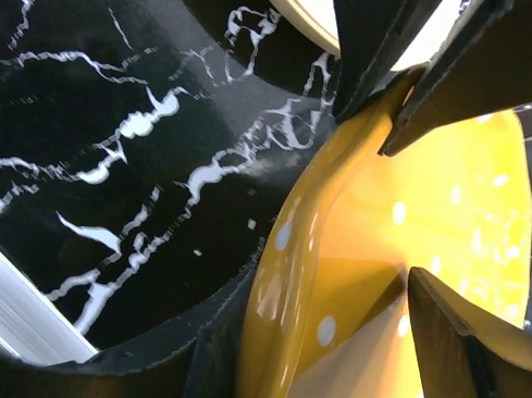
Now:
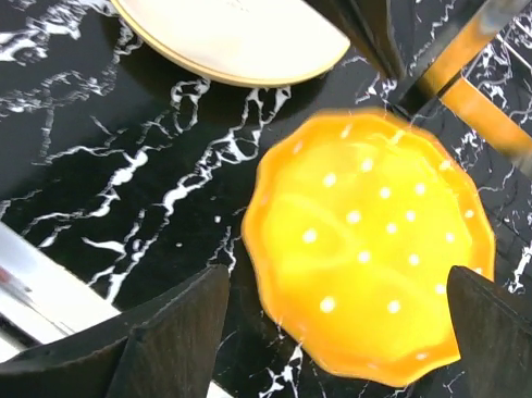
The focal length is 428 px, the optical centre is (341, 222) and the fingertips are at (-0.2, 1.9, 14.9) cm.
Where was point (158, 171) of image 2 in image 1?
[189, 132]
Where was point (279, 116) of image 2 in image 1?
[340, 100]
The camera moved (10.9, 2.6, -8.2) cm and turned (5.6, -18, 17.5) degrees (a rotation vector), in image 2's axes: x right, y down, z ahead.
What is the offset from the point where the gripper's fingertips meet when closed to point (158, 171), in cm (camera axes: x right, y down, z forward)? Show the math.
In image 1: (189, 132)
Lens distortion: small
With the camera's turn undone = (189, 132) rotated by (-5.6, 18, -17.5) degrees = (316, 205)
Disparity in x = 316 − 158 = 158 px
Pixels from centre = 316 − 341 = -25 px
Depth = (focal length × move right − pixels from centre × move ahead) / disparity = (428 × 10.9 − (-25) × (-8.2)) / 158 = (4665.2 − 205) / 158 = 4460.2 / 158 = 28.2 cm
Right of the camera = (x − centre x) × depth / focal length = (158 − 341) × 28.2 / 428 = -12.1 cm
Down from the camera = (y − centre y) × depth / focal length = (171 − 222) × 28.2 / 428 = -3.4 cm
From the fingertips = (right, down, depth) − fingertips = (-12.1, -3.4, 28.2) − (-0.2, 1.9, 14.9) = (-11.9, -5.3, 13.3) cm
Between the fingers? no
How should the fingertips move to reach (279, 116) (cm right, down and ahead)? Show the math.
In image 1: (340, 100)
Lens distortion: small
With the camera's turn undone = (340, 100) rotated by (-5.6, 18, -17.5) degrees = (443, 126)
Disparity in x = 443 − 279 = 164 px
Pixels from centre = 443 − 341 = 102 px
Depth = (focal length × move right − pixels from centre × move ahead) / disparity = (428 × 10.9 − 102 × (-8.2)) / 164 = (4665.2 − (-836.4)) / 164 = 5501.6 / 164 = 33.5 cm
Right of the camera = (x − centre x) × depth / focal length = (279 − 341) × 33.5 / 428 = -4.9 cm
Down from the camera = (y − centre y) × depth / focal length = (116 − 222) × 33.5 / 428 = -8.3 cm
From the fingertips = (right, down, depth) − fingertips = (-4.9, -8.3, 33.5) − (-0.2, 1.9, 14.9) = (-4.7, -10.2, 18.6) cm
Between the fingers? no
